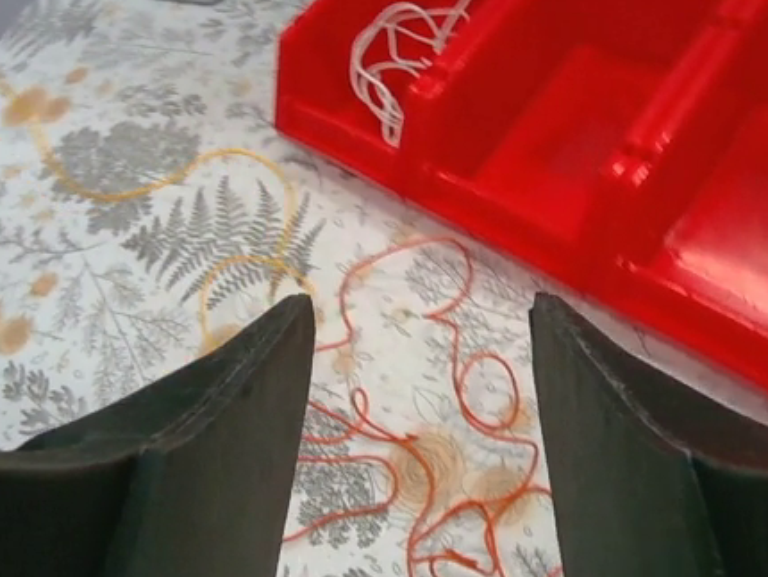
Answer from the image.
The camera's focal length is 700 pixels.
Straight-line distance, gripper fingertips to the red tray @ <734, 158>, in inches? Leave out the unit.
=> 11.9
